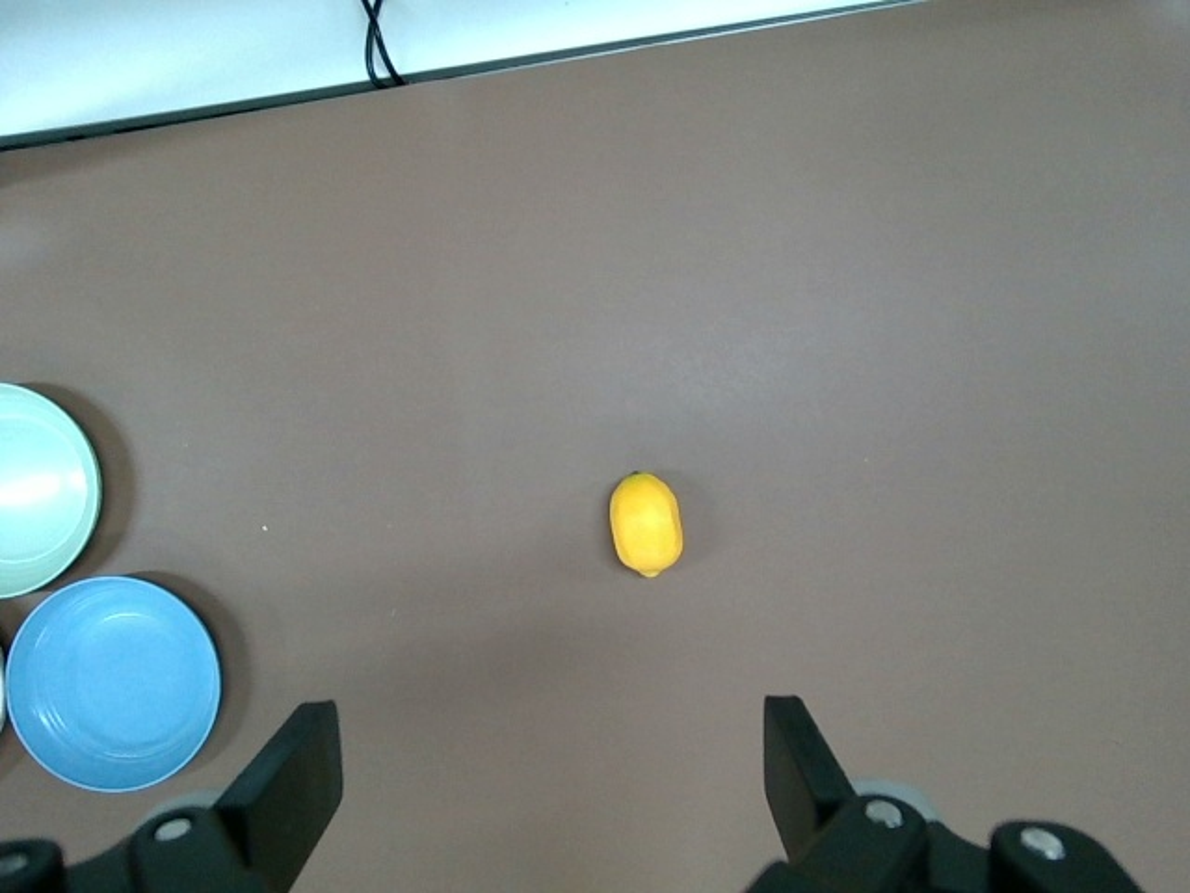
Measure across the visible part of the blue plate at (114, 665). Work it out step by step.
Physical size ≈ 19.8 cm
Edge pixels: (114, 577), (114, 791)
Size in the image = 791 - 577 = 214 px
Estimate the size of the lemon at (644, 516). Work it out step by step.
Physical size ≈ 8.9 cm
Edge pixels: (637, 472), (654, 575)
Size in the image = √((654 - 637)² + (575 - 472)²) = 104 px
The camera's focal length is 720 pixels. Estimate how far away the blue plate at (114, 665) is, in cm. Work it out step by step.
Distance from the camera = focal length × physical size / size in the image = 720 × 19.8 / 214 = 66.6 cm
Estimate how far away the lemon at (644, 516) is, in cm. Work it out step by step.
Distance from the camera = focal length × physical size / size in the image = 720 × 8.9 / 104 = 61.6 cm
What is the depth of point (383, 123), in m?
0.664
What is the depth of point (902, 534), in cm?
65.3
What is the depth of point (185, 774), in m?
0.676
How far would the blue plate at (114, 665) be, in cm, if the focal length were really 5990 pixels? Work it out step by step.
Distance from the camera = focal length × physical size / size in the image = 5990 × 19.8 / 214 = 554.2 cm
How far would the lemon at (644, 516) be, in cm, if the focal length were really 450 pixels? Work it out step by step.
Distance from the camera = focal length × physical size / size in the image = 450 × 8.9 / 104 = 38.5 cm
